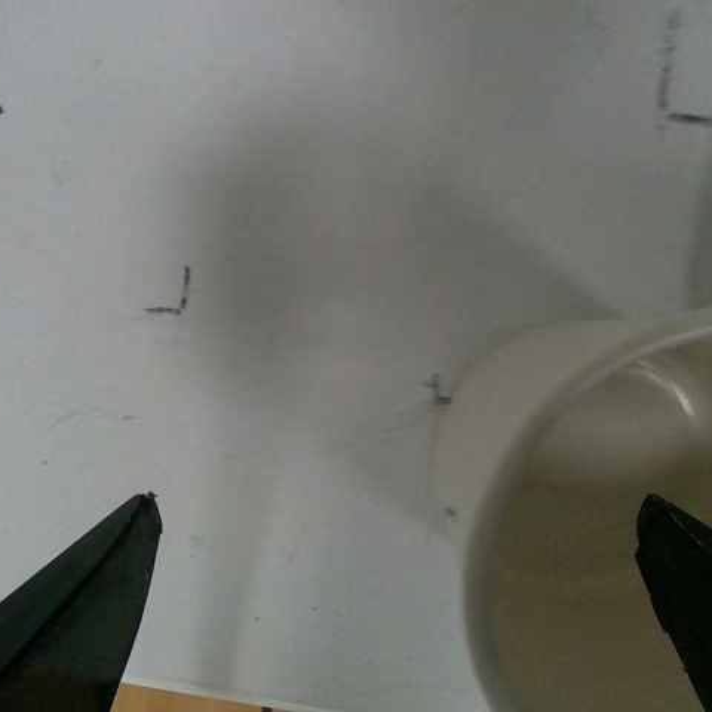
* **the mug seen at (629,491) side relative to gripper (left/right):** right
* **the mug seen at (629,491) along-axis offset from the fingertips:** 5.7 cm
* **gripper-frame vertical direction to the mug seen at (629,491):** down
